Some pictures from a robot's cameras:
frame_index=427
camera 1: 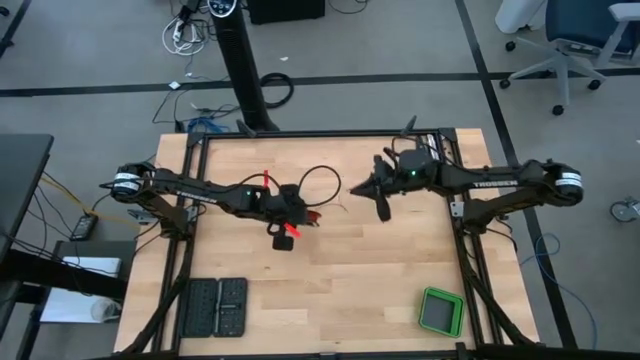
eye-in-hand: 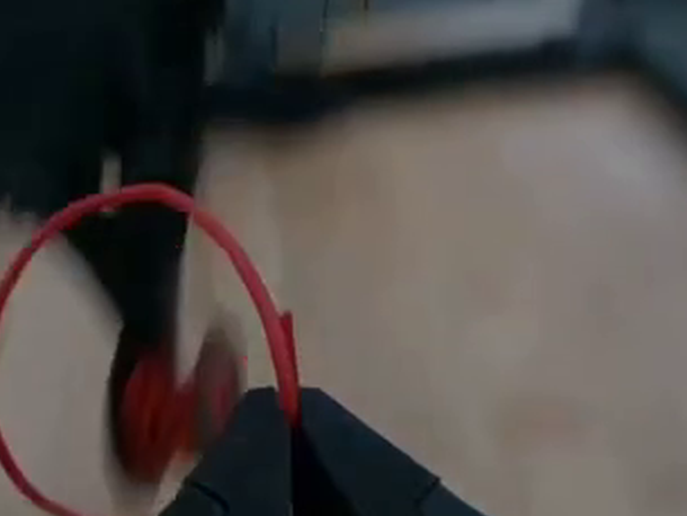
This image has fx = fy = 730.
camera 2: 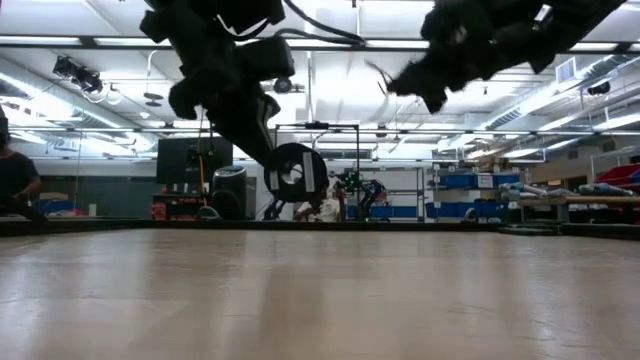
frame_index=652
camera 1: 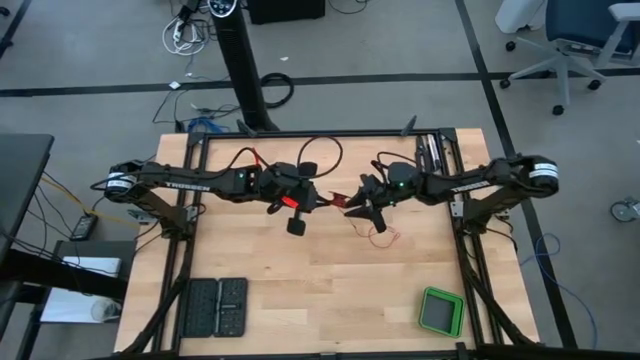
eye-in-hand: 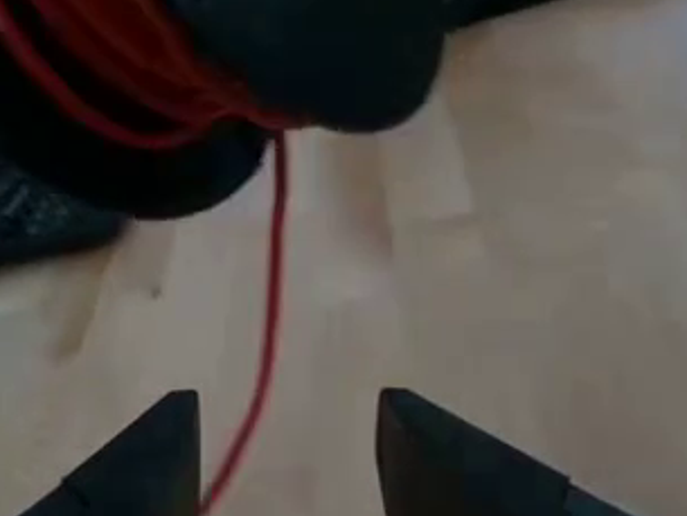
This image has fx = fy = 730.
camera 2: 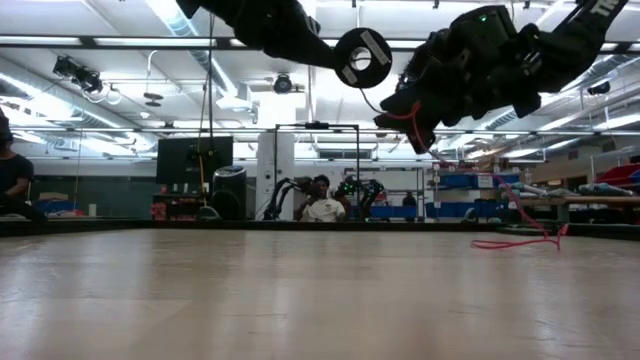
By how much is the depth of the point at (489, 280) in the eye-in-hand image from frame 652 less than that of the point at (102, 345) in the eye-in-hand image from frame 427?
0.062 meters
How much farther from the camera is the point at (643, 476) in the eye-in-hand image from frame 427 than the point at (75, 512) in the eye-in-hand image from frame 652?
0.276 meters
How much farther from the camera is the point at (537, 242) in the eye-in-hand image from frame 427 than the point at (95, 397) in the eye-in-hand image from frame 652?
0.129 meters
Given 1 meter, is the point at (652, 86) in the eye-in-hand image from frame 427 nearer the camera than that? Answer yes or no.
yes
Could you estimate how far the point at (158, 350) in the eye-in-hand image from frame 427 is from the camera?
0.262 meters
